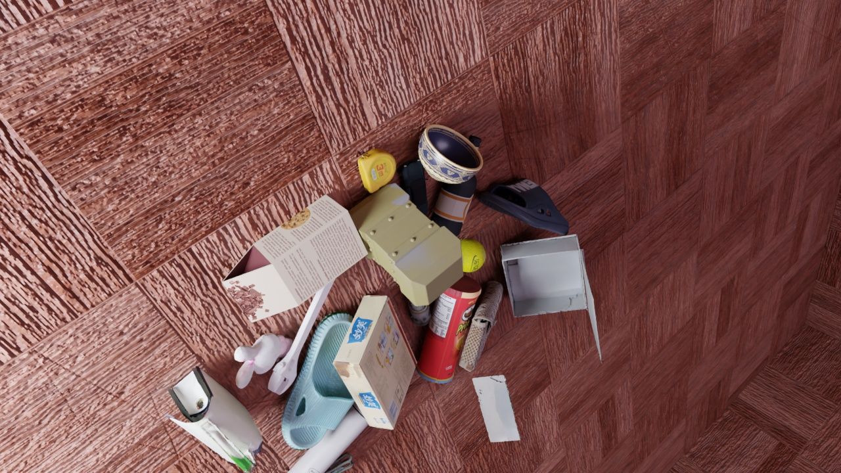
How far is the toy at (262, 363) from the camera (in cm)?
98.7
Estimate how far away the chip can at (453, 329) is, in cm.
122.1
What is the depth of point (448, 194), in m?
1.055
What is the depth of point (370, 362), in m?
1.077
